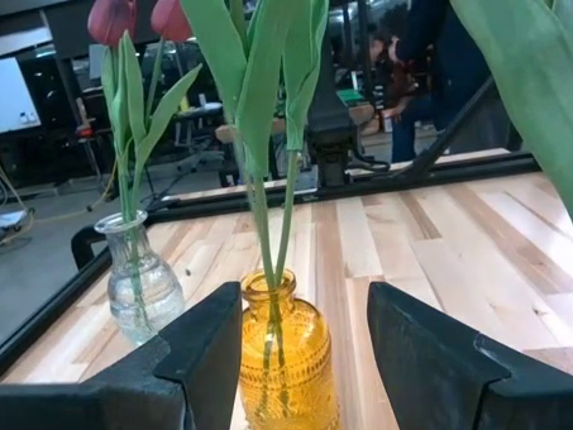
L/R offset from the jaws to the large green leaf @ (567, 114) = 5.9 cm right
gripper move toward the yellow vase @ (282, 367) = 0.2 cm left, then 9.6 cm down, then 9.5 cm forward
Wrist image vertical direction from the tool axis for the large green leaf @ (567, 114) = Up
